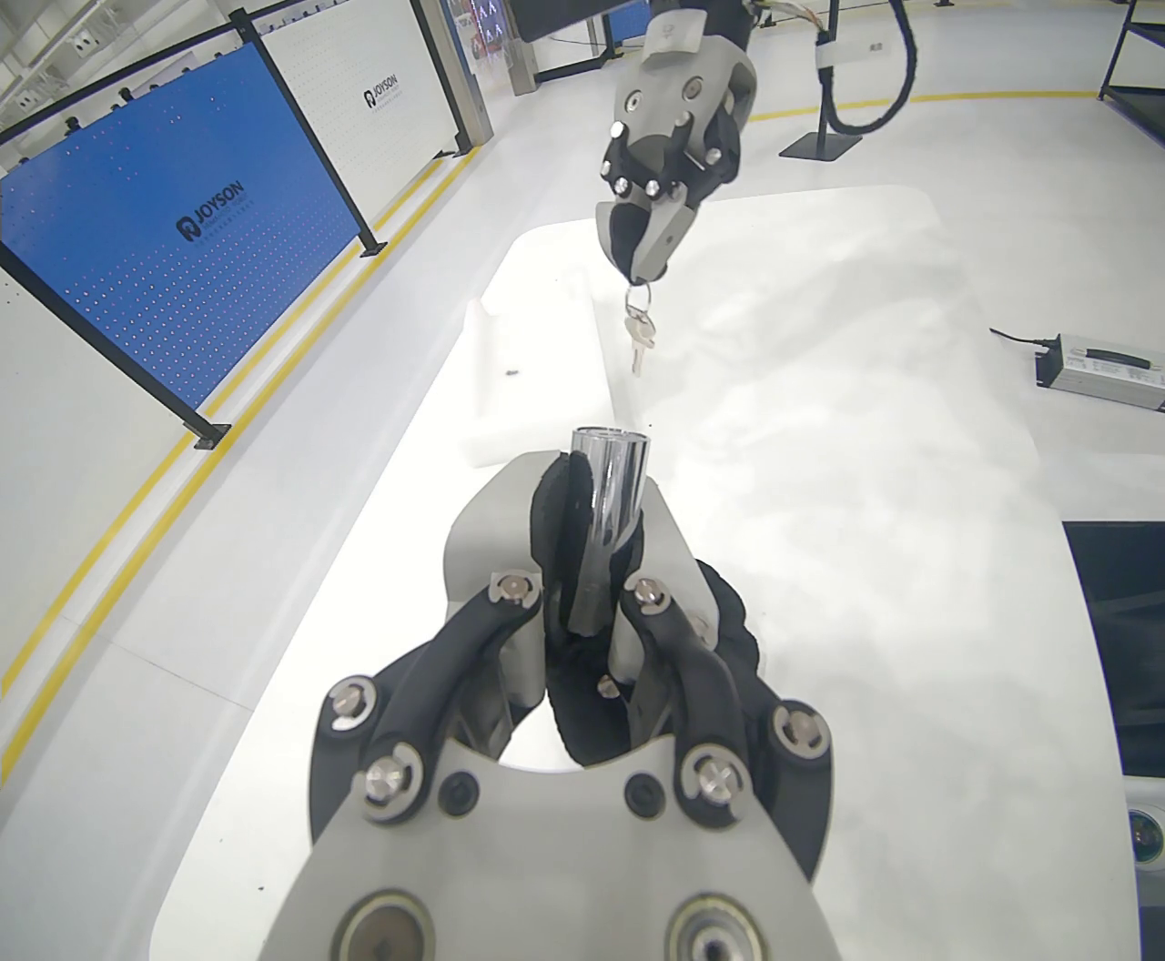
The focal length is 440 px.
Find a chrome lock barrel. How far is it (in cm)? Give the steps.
Position in the image: (612, 492)
Edge pixels: (607, 622), (611, 427)
Apparent size = sqrt((611 - 607)**2 + (622 - 427)**2) = 195 px
Real size ~ 4.9 cm
Distance from the camera = focal length * real size / apparent size = 440 * 4.9 / 195 = 11.1 cm
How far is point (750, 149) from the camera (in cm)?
213.0
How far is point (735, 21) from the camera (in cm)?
20.2
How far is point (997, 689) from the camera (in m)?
0.242
